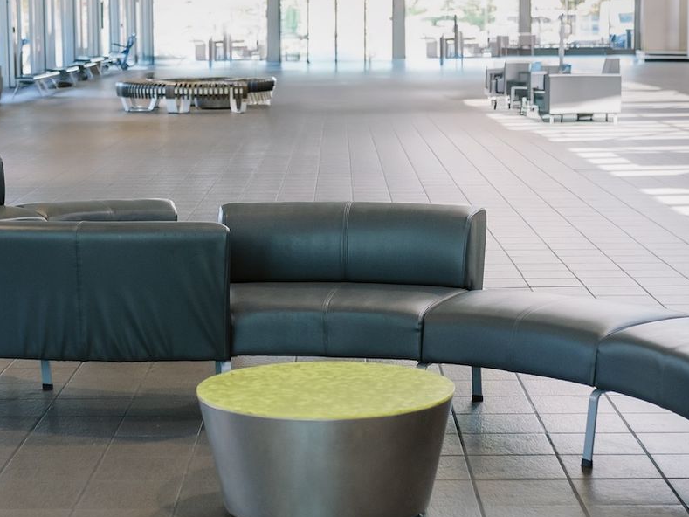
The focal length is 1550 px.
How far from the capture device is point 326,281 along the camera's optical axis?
18.3ft

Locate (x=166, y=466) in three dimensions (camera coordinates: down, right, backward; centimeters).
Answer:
(62, -53, -464)

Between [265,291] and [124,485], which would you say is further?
[265,291]

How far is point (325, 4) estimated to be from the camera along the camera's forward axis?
42.7 m

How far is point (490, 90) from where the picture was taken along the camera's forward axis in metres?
22.1

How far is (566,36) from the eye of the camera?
4174cm

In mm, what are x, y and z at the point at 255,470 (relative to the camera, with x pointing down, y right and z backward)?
(541, -227, -3956)

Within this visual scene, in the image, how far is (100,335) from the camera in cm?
512

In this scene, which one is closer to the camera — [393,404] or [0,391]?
[393,404]

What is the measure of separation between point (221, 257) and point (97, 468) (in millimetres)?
828

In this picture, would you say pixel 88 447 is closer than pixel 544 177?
Yes

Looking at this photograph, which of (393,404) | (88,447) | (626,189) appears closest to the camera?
(393,404)

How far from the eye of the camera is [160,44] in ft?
141

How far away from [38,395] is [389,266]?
4.37ft

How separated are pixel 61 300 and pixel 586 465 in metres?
1.79

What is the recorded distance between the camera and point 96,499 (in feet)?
14.2

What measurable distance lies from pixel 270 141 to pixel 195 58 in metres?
27.5

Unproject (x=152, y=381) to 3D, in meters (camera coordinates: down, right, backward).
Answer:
(0.46, -0.71, -5.77)

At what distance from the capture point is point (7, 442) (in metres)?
4.93

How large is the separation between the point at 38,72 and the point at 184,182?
17.3m

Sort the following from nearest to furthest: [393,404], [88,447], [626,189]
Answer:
1. [393,404]
2. [88,447]
3. [626,189]

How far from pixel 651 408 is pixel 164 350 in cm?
166

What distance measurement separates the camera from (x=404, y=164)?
519 inches
